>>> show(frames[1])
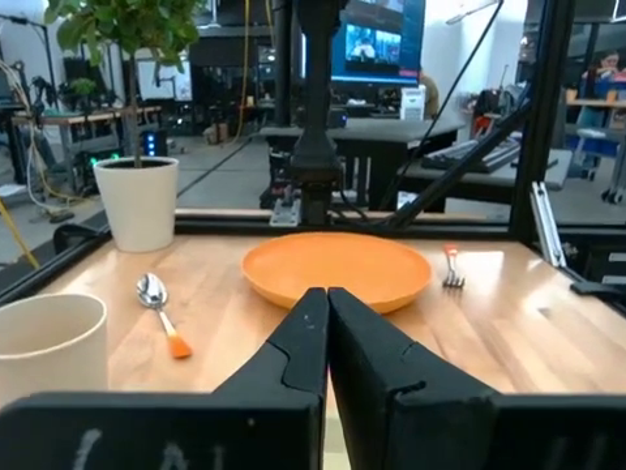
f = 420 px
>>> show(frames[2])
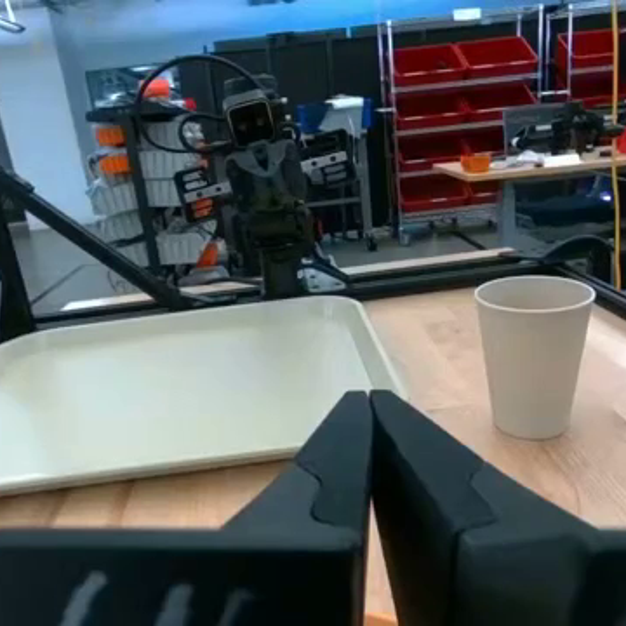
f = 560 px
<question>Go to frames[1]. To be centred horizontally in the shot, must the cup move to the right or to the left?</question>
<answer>right</answer>
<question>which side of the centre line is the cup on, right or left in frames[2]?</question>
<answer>right</answer>
